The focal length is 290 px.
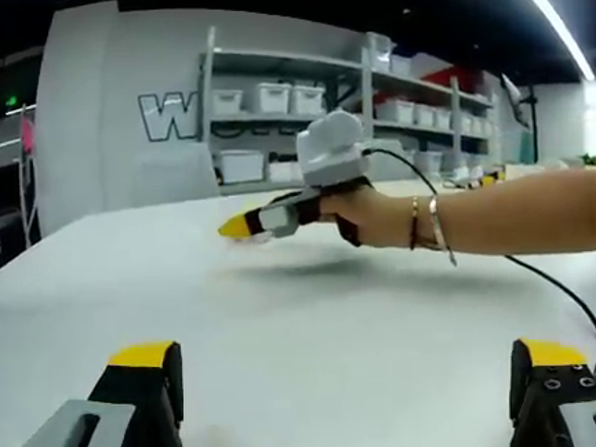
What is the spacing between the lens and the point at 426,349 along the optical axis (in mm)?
170

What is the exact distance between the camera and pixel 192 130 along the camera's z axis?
2.589m

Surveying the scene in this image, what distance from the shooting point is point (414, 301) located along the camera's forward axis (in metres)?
0.241

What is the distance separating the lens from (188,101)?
2510 mm

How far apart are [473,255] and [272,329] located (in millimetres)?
277

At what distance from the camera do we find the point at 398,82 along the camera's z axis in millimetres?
2836

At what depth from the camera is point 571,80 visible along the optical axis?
2669 millimetres

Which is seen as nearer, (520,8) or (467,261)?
(467,261)

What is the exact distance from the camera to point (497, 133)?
3.532 meters

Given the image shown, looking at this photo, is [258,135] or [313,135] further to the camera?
[258,135]

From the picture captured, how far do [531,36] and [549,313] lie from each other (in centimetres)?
449.0

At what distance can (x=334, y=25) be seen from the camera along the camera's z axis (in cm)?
299.7

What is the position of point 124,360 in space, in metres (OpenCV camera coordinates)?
(-0.066, 0.050, 0.085)

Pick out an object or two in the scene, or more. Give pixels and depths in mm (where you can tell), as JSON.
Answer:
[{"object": "black cable", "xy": [575, 297]}, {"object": "table", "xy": [340, 329], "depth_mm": 211}]

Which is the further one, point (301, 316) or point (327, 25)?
point (327, 25)

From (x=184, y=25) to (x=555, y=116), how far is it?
5.488m

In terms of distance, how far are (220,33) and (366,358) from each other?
3215mm

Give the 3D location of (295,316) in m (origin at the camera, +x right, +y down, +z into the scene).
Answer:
(-0.003, 0.077, 0.236)
